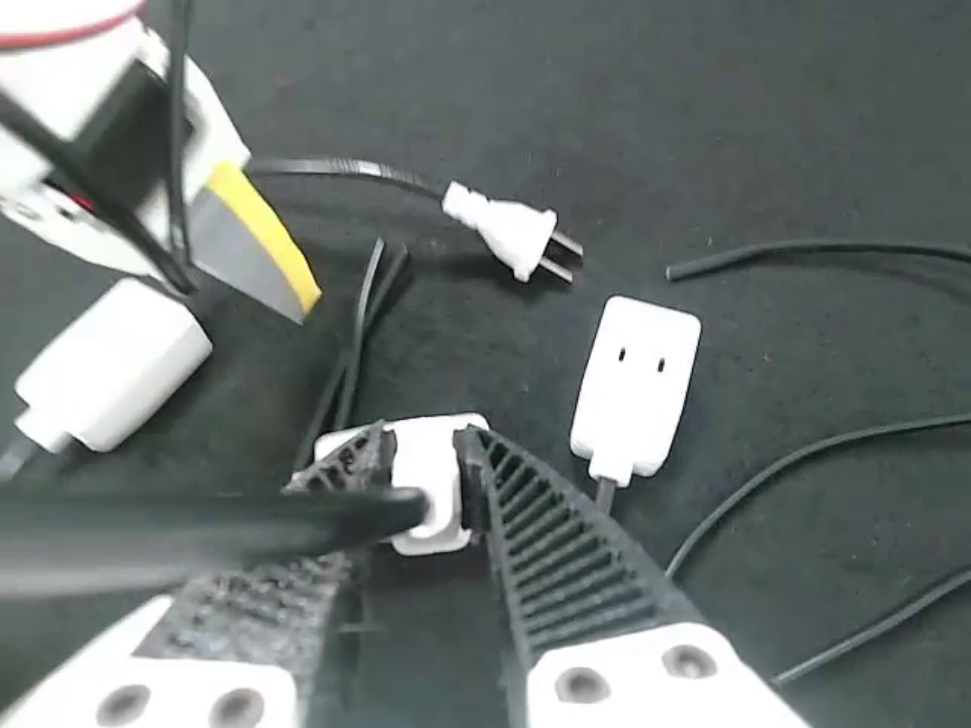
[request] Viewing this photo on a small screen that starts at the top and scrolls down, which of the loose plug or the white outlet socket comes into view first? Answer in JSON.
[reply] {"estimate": "the loose plug"}
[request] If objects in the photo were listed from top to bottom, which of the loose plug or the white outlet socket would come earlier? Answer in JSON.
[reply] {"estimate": "the loose plug"}
